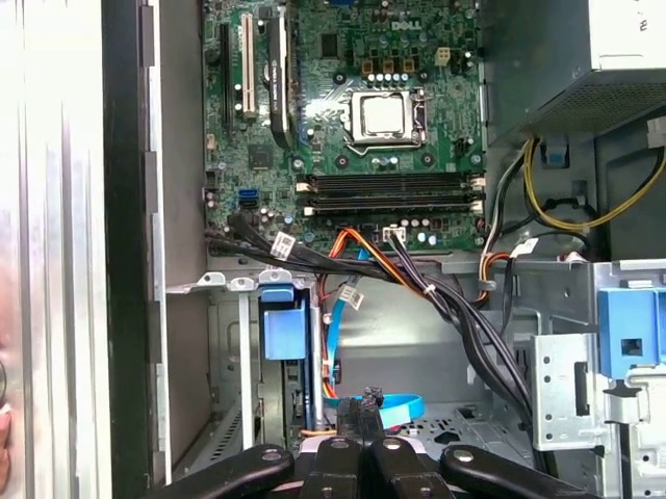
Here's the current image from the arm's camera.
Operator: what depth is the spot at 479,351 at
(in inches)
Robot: 10.3 inches
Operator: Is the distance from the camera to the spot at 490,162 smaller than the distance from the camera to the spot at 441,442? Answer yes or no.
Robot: No
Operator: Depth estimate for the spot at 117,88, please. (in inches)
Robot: 7.9 inches
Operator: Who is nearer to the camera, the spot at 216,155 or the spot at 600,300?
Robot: The spot at 600,300
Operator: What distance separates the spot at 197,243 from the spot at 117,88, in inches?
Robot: 5.8 inches
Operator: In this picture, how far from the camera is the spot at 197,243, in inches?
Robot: 13.0 inches
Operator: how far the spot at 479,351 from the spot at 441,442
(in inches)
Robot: 4.1 inches
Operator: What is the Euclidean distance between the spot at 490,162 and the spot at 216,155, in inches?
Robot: 9.7 inches
